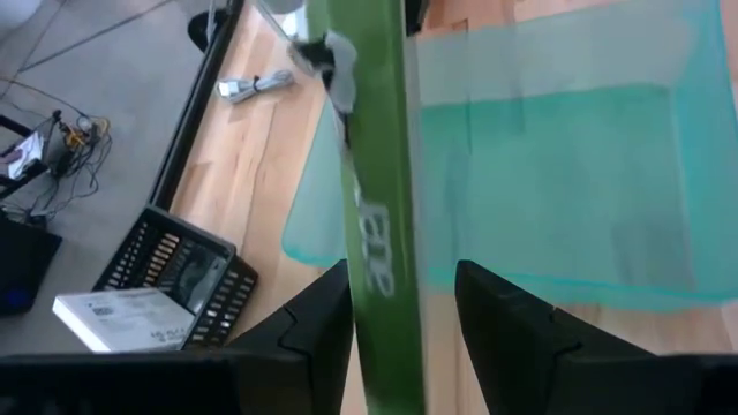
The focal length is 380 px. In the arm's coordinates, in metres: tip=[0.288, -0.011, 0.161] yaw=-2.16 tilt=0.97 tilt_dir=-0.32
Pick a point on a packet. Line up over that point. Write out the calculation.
Packet: at (375, 173)
Where the gripper would land: (483, 367)
Offset right in the picture ≈ 0.010 m (measured parallel to the ground, though from here the point appears left of the landing spot)
Offset up in the picture ≈ -0.003 m
Picture right, in the arm's axes = (cos(yaw), sin(yaw)) = (cos(-2.16), sin(-2.16)) = (-0.556, -0.831)
Picture up, in the arm's axes = (-sin(yaw), cos(yaw)) = (0.831, -0.556)
Move = offset right * picture right + offset up * picture up = 0.010 * (-0.556, -0.831) + (-0.003) * (0.831, -0.556) = (-0.008, -0.007) m
New position = tip + move = (0.288, -0.011) + (-0.008, -0.007) = (0.280, -0.018) m
Distance to move = sqrt((-0.008)^2 + (-0.007)^2) = 0.011 m
Lined up before the move (within 0.02 m)? 0.011 < 0.02, so yes
